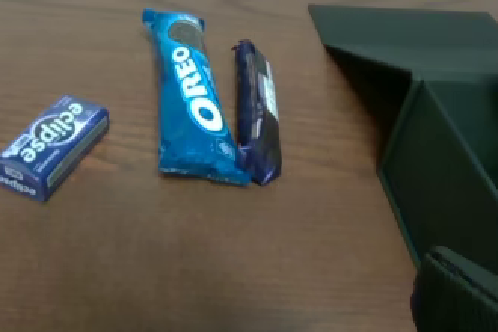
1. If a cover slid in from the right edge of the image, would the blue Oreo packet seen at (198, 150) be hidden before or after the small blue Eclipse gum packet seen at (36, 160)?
before
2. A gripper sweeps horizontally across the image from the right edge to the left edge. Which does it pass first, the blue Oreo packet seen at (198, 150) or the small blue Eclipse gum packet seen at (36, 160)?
the blue Oreo packet
